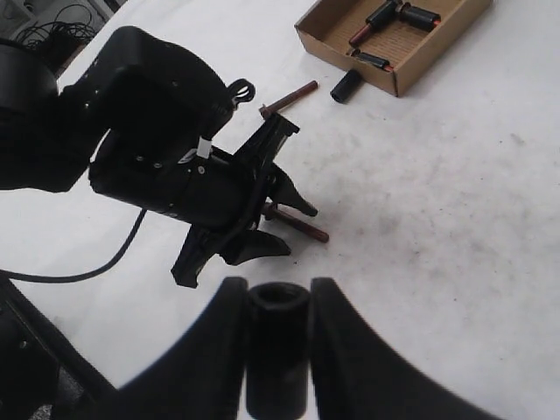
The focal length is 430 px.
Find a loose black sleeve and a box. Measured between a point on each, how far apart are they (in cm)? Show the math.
Loose black sleeve: pixel (347, 85), depth ~ 46.6 cm
Box: pixel (437, 45), depth ~ 43.7 cm
Gap across the image ~ 9.3 cm
Depth gap = 46.6 - 43.7 = 2.9 cm
Straight-line distance = sqrt(gap across the image**2 + depth gap**2) = sqrt(9.3**2 + 2.9**2) = 9.7 cm
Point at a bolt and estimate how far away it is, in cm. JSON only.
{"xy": [311, 229], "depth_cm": 40.6}
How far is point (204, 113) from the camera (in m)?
0.248
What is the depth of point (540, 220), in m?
0.343
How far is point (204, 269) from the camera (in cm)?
43.7
